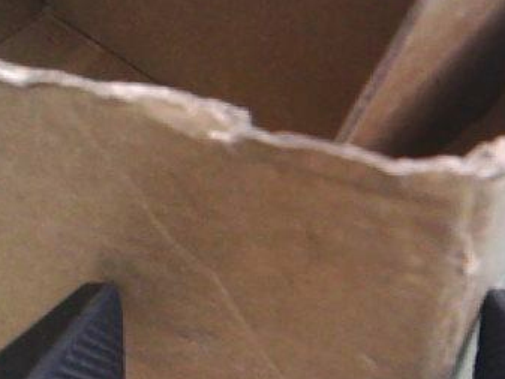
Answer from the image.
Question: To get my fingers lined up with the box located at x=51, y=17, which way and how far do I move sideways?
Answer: Left: 11.8 cm

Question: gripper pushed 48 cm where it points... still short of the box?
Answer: Nope

